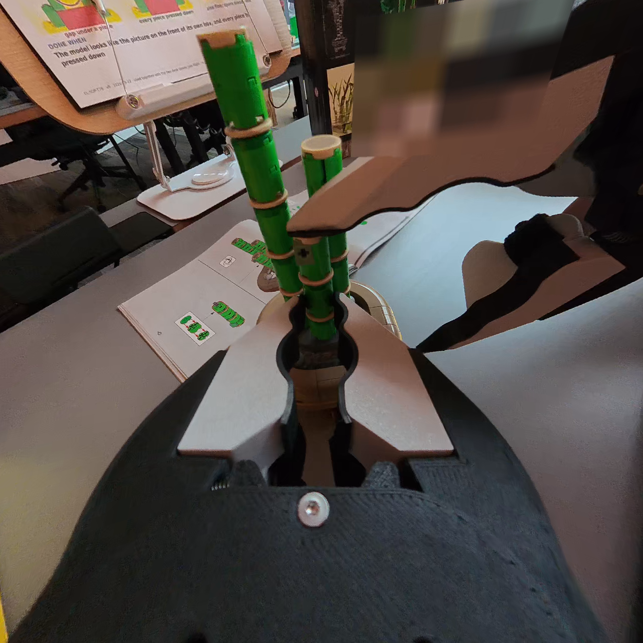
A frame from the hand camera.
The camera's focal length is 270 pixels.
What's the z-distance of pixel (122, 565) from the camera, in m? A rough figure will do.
0.04m
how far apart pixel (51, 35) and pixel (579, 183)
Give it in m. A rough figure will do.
0.44m
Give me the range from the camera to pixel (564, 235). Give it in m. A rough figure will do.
0.12m
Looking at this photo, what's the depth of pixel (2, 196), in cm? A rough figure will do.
262cm
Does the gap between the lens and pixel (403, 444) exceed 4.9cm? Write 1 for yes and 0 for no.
1
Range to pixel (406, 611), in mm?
39mm
